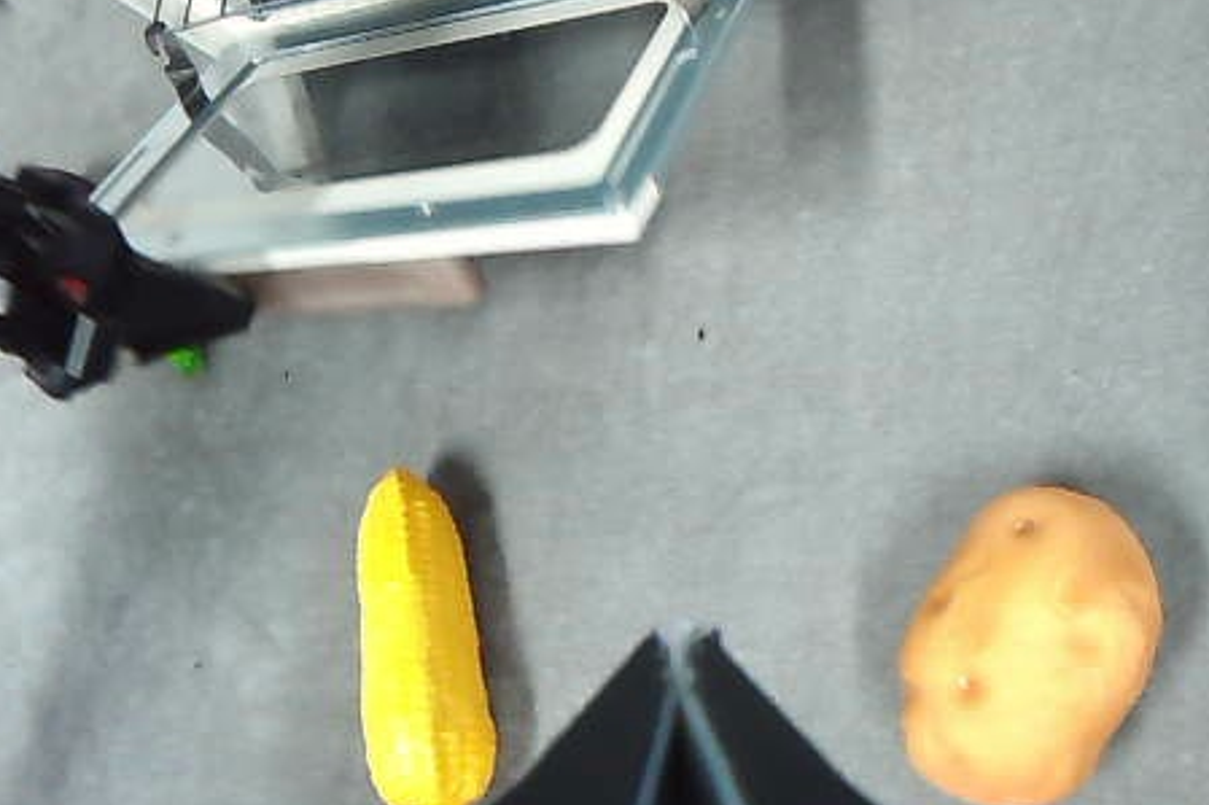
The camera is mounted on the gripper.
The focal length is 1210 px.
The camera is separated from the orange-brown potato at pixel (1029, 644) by 33 cm.
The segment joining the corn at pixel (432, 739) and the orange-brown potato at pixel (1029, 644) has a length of 22 cm.
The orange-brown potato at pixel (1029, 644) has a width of 6 cm.
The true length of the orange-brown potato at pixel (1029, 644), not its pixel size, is 9 cm.
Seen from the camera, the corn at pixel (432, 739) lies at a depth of 43 cm.
